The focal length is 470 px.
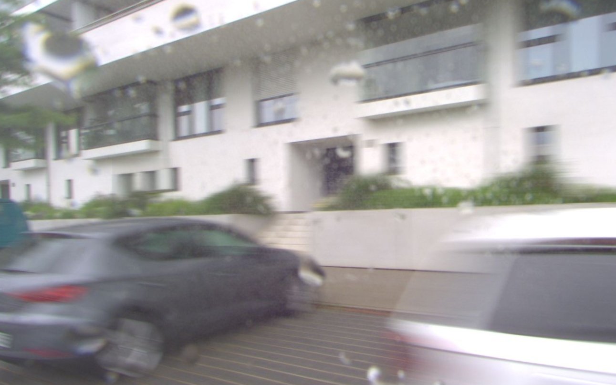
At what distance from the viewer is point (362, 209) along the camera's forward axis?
10.8m

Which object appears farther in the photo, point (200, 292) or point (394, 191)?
point (394, 191)

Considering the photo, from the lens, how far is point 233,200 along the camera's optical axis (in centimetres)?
1414

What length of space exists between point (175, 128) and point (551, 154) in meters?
13.9

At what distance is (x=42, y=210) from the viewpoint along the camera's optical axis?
20521 mm

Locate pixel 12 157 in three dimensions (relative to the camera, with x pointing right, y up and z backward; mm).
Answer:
(-16351, 1794, -28167)

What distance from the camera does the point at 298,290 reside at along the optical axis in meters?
6.55

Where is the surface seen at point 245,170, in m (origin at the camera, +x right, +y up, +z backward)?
(-2.15, 0.74, -16.72)

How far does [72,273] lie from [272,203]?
1119 centimetres

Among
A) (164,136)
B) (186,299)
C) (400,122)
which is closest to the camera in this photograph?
(186,299)

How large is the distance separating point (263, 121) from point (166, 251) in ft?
39.2

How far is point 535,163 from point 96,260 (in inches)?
341

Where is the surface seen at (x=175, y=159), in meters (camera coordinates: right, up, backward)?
(-5.10, 1.22, -19.00)

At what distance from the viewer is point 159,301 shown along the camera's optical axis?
4710 mm

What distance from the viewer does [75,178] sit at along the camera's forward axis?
23.5 metres

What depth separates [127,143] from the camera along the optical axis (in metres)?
19.9

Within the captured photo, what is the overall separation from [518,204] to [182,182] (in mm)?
13315

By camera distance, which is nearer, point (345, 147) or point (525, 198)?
point (525, 198)

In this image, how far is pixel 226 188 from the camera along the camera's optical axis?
17.3 meters

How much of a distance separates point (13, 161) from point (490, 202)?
82.4 feet

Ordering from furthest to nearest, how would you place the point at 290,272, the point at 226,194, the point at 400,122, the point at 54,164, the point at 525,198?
the point at 54,164 → the point at 226,194 → the point at 400,122 → the point at 525,198 → the point at 290,272

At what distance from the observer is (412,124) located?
12.8 m

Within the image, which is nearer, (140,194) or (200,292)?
(200,292)
